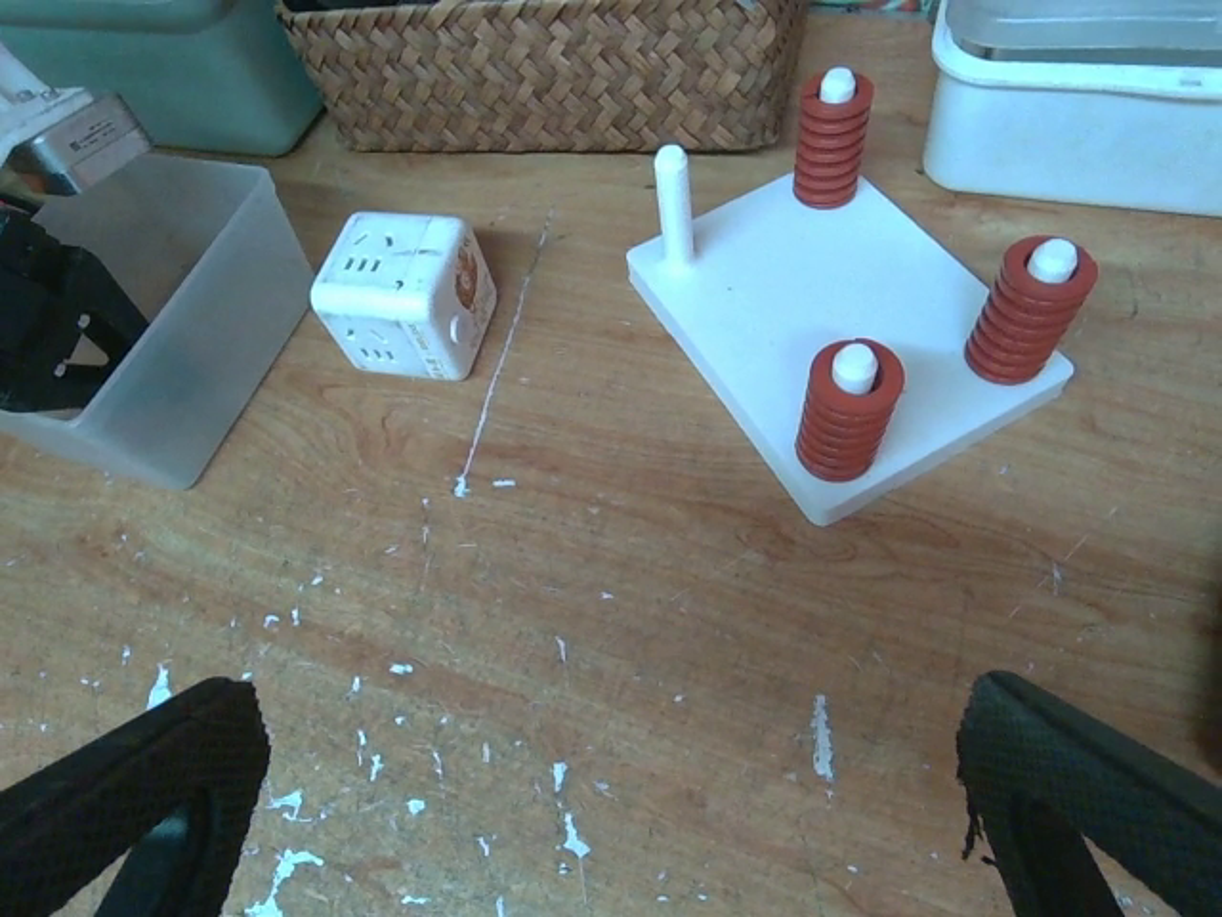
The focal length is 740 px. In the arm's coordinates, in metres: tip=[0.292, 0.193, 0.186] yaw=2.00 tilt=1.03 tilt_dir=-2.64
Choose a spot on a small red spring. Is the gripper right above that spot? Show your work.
Small red spring: pixel (1028, 314)
Where the gripper would land: (683, 833)
Error right in the image ≈ 0.131 m
Error up in the image ≈ 0.154 m
Image right, in the arm's axes = (cos(yaw), sin(yaw)) = (cos(2.00), sin(2.00)) = (-0.416, 0.909)
Image up, in the arm's axes = (-sin(yaw), cos(yaw)) = (-0.909, -0.416)
Move = error right * image right + error up * image up = 0.131 * (-0.416, 0.909) + 0.154 * (-0.909, -0.416) = (-0.194, 0.055) m
Goal = tip + move = (0.292, 0.193) + (-0.194, 0.055) = (0.098, 0.248) m
Distance to move = sqrt((-0.194)^2 + 0.055^2) = 0.202 m
Lined up (within 0.02 m)? 0.202 >= 0.02, so no
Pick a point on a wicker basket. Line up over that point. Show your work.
Wicker basket: pixel (455, 75)
Where the gripper would land: (683, 833)
Error right in the image ≈ -0.095 m
Error up in the image ≈ 0.342 m
Image right, in the arm's axes = (cos(yaw), sin(yaw)) = (cos(2.00), sin(2.00)) = (-0.416, 0.909)
Image up, in the arm's axes = (-sin(yaw), cos(yaw)) = (-0.909, -0.416)
Move = error right * image right + error up * image up = -0.095 * (-0.416, 0.909) + 0.342 * (-0.909, -0.416) = (-0.271, -0.229) m
Goal = tip + move = (0.292, 0.193) + (-0.271, -0.229) = (0.021, -0.036) m
Distance to move = sqrt((-0.271)^2 + (-0.229)^2) = 0.355 m
Lined up before the move (within 0.02 m)? 0.355 >= 0.02, so no
